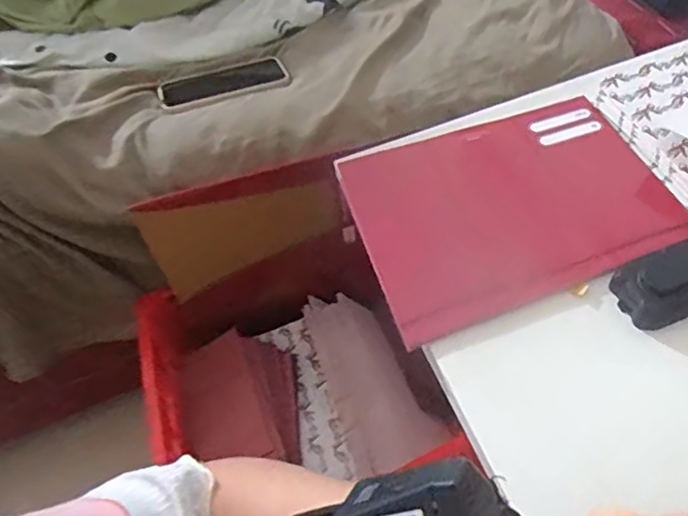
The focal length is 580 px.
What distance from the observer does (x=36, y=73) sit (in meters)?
0.847

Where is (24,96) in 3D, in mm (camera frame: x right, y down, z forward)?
(-393, -210, 789)

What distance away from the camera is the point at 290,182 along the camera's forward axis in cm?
70.3

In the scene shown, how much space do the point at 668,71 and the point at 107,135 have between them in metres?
0.623

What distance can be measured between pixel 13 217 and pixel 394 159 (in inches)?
17.49

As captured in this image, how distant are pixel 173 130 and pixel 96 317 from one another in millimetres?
258

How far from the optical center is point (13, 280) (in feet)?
2.452

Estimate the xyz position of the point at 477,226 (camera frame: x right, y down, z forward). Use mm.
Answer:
(115, -27, 486)

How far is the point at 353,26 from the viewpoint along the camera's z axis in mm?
850

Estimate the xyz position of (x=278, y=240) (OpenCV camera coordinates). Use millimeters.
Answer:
(-81, -28, 800)

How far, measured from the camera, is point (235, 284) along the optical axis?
844 mm

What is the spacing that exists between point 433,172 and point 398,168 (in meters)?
0.031

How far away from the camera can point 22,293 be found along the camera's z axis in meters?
0.761

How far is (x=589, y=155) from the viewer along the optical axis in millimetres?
516

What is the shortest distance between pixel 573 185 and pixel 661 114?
11.0cm

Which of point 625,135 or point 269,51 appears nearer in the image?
point 625,135

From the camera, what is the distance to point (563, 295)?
0.428 m

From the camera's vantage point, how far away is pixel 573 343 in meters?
0.416

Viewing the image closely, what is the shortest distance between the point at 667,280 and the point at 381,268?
0.700ft

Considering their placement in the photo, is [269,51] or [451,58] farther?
[269,51]

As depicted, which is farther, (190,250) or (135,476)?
(190,250)

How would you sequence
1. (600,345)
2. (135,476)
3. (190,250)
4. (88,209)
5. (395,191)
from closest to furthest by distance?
1. (135,476)
2. (600,345)
3. (395,191)
4. (88,209)
5. (190,250)

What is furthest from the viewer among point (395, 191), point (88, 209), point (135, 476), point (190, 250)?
point (190, 250)
